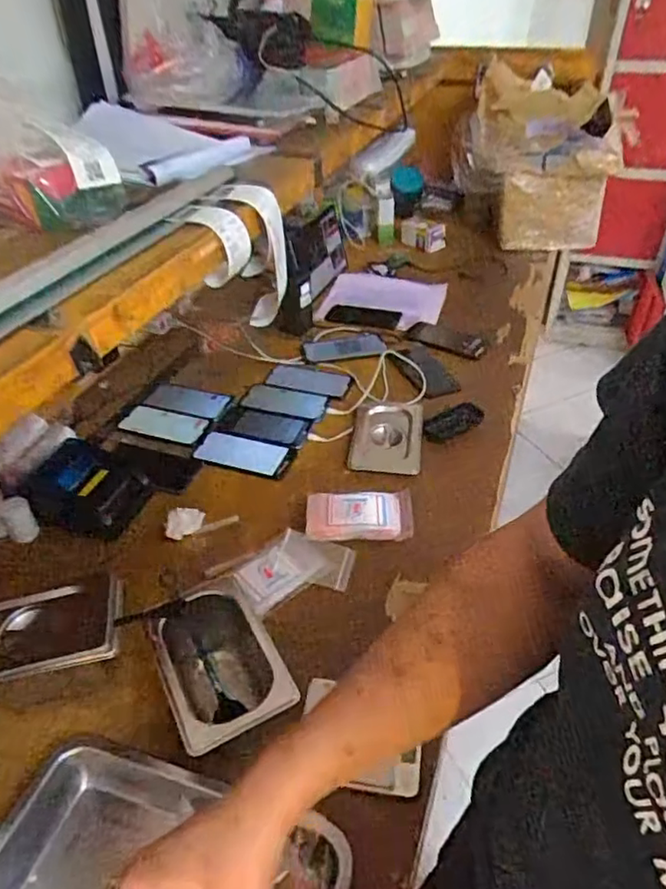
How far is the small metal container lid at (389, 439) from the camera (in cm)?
102.4
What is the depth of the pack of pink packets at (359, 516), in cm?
87.9
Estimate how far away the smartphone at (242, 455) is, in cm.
101.3
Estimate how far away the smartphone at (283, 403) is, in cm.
112.4
